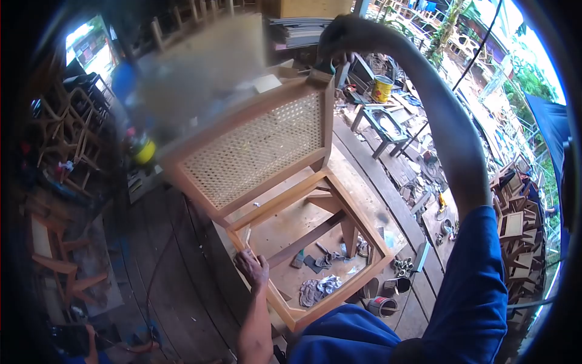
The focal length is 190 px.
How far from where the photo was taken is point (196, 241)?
1456 mm

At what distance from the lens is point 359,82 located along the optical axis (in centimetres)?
219.2

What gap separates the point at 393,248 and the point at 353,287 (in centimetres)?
68.7

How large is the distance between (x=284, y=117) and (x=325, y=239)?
84.9 centimetres

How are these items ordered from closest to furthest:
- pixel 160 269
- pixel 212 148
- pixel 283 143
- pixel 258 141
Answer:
pixel 212 148, pixel 258 141, pixel 283 143, pixel 160 269

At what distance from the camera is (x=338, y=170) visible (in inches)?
51.60

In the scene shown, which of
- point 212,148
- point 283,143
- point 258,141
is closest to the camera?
point 212,148

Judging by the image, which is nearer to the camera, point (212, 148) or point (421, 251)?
point (212, 148)

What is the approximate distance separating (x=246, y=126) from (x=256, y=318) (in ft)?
1.600

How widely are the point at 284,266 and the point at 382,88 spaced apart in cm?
290.5

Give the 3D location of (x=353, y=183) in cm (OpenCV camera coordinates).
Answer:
(42.5, -2.0, 123.4)

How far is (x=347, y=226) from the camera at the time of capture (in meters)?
0.842

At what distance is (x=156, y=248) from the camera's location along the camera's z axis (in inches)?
57.41

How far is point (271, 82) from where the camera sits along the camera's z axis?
1150 mm

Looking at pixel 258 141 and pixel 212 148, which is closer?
pixel 212 148

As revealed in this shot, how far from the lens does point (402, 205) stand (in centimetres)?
167.5

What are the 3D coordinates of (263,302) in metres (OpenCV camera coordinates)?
(-0.085, 0.346, 0.471)

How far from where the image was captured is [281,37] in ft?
4.916

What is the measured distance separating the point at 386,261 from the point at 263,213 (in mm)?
533

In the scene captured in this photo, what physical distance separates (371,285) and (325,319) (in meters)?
0.920

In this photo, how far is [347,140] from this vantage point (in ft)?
6.389

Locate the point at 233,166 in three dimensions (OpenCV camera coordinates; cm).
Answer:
(-15.5, -5.3, 47.5)

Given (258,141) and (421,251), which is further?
(421,251)
